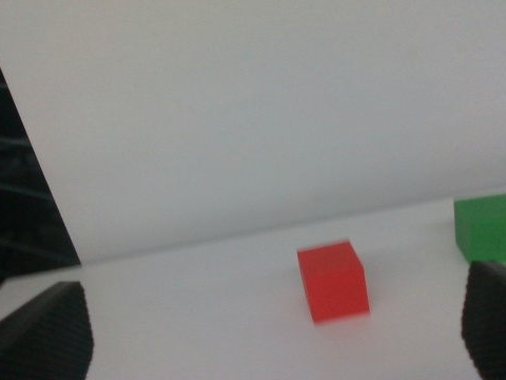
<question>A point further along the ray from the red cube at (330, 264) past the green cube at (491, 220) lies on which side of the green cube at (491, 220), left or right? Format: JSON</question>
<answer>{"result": "right"}</answer>
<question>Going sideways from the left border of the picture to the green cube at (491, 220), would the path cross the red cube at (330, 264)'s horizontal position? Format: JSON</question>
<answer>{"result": "yes"}</answer>
